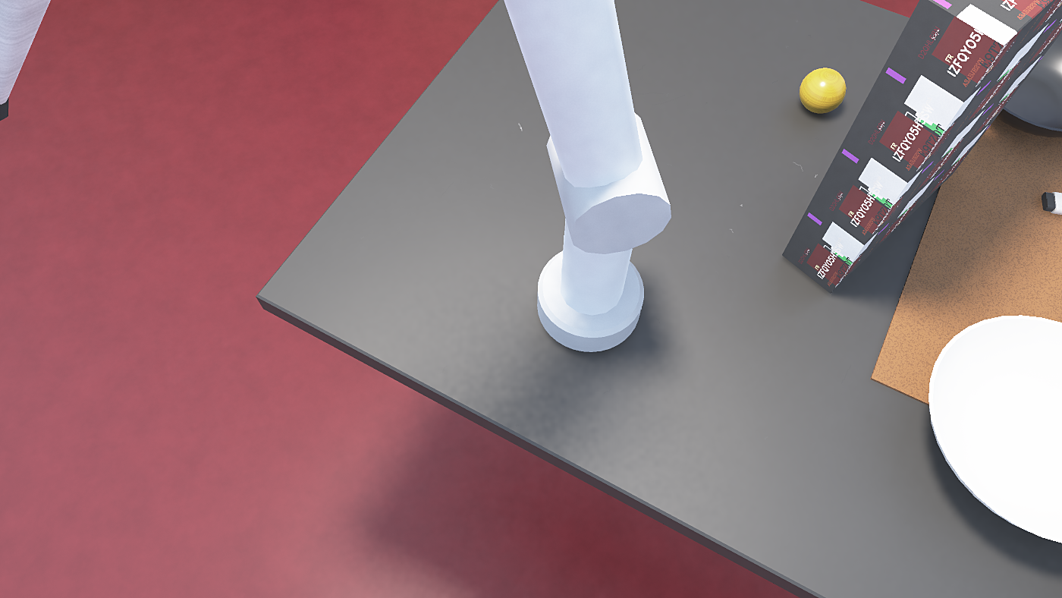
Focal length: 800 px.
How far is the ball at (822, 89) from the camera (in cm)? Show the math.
Actual size ≈ 4.1 cm
Opposite edges: (822, 68), (822, 112)
Size in pixels = 112 - 68 = 44 px
Distance = focal length · actual size / size in pixels = 800 · 4.1 / 44 = 74.5 cm
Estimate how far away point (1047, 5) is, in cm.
45.5
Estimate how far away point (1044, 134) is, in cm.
74.0
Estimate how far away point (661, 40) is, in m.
0.84
